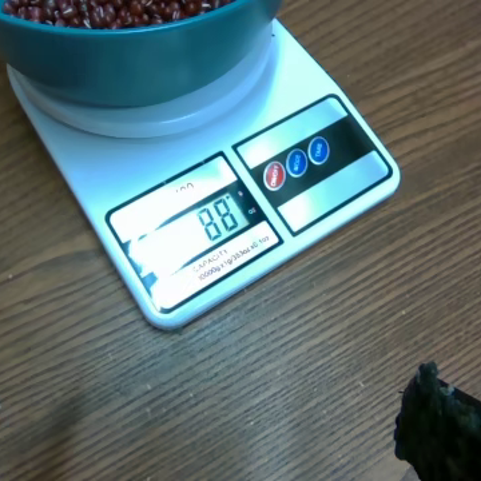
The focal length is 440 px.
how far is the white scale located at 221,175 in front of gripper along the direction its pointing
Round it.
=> Approximately 14 centimeters
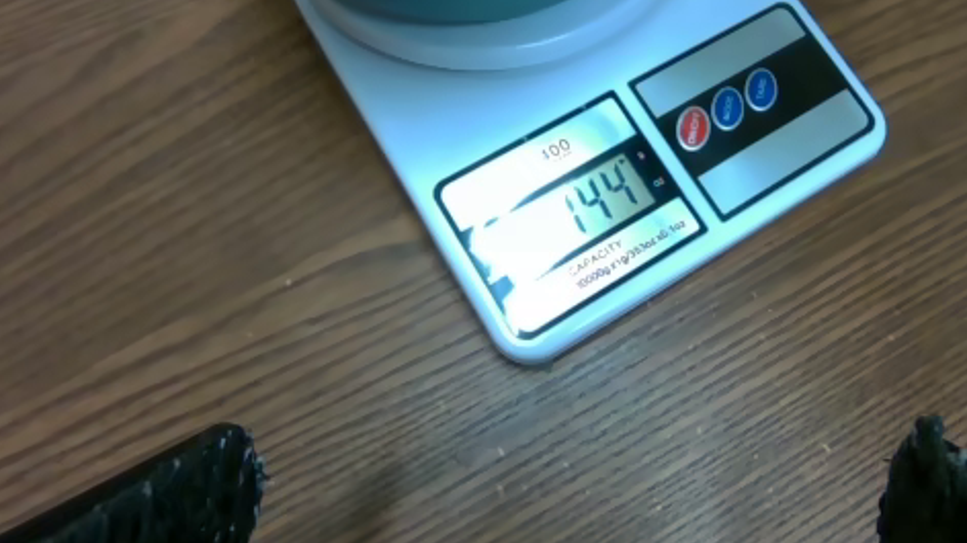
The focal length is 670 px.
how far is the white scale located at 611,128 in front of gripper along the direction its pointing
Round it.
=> Approximately 14 centimeters
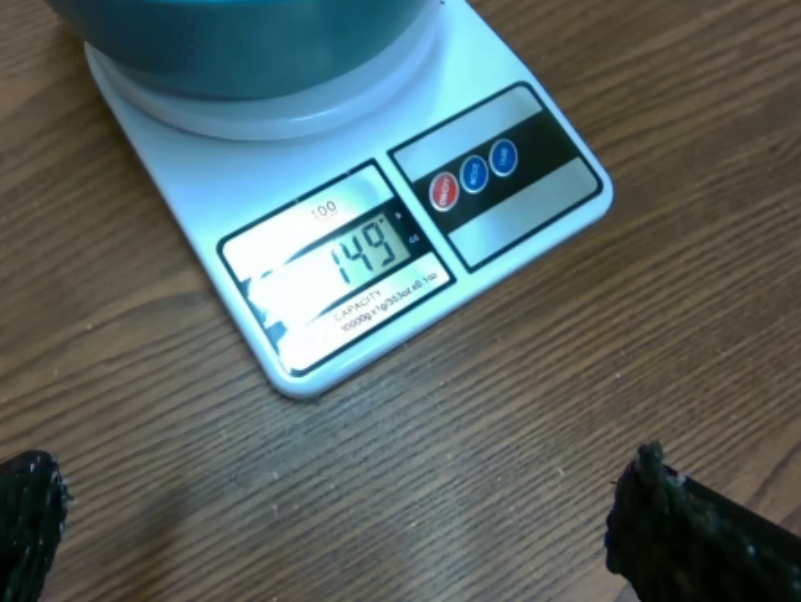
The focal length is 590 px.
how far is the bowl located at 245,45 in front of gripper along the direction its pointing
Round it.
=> Approximately 10 centimeters
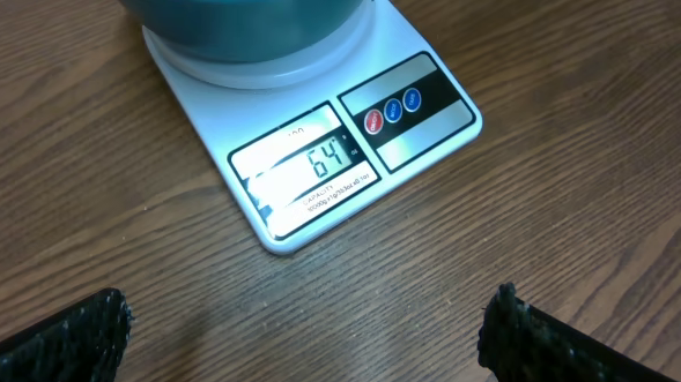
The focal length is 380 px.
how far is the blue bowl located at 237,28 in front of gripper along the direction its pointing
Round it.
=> Approximately 10 centimeters
